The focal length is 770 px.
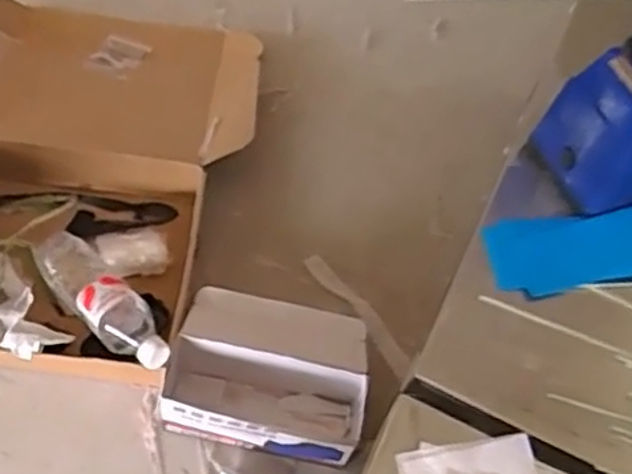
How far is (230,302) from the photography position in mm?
884

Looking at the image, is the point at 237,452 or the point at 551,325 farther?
the point at 237,452

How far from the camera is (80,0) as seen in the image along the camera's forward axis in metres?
1.313

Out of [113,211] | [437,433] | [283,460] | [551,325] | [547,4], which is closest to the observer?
[437,433]

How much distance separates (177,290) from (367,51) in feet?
1.656

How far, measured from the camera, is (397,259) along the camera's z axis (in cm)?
101.5

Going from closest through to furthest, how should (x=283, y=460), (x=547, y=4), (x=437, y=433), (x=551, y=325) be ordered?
(x=437, y=433) → (x=551, y=325) → (x=283, y=460) → (x=547, y=4)

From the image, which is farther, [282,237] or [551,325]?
[282,237]

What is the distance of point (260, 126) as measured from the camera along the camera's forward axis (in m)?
1.087

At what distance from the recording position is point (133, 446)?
0.836 meters

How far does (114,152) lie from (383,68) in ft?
1.502

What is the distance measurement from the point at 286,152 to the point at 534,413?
69.2 centimetres

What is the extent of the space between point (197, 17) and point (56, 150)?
0.403 meters

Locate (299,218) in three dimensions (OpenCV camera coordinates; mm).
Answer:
(-23, -25, 1020)

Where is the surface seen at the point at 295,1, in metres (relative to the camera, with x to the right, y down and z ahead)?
(-0.035, -0.385, 1.258)

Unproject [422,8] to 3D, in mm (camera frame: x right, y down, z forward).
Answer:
(169, -366, 1250)

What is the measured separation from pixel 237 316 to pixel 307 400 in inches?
5.05

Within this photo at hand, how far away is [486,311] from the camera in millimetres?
468

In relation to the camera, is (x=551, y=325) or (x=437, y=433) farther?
(x=551, y=325)

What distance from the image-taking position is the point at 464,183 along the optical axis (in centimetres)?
112.2

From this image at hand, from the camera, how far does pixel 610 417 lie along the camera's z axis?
439 millimetres

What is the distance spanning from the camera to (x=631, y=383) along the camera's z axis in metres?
0.453

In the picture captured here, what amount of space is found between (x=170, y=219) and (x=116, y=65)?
30.0 centimetres
